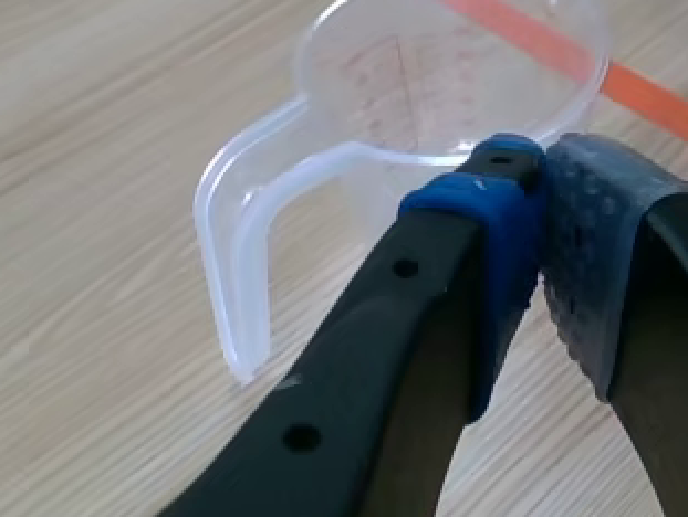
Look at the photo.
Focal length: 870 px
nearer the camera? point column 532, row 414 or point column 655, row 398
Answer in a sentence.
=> Between point column 532, row 414 and point column 655, row 398, the lens is nearest to point column 655, row 398.
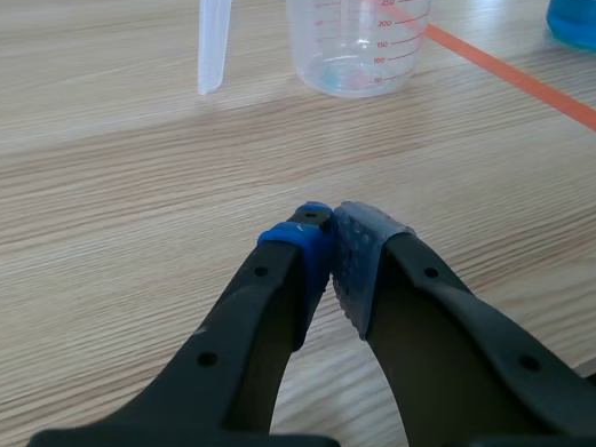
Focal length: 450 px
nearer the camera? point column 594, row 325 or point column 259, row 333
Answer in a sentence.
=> Between point column 594, row 325 and point column 259, row 333, the lens is nearest to point column 259, row 333.
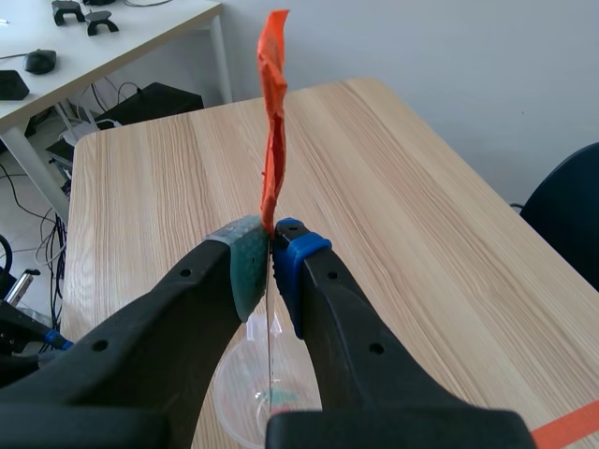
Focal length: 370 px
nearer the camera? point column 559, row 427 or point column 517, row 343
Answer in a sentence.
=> Between point column 559, row 427 and point column 517, row 343, the lens is nearest to point column 559, row 427.
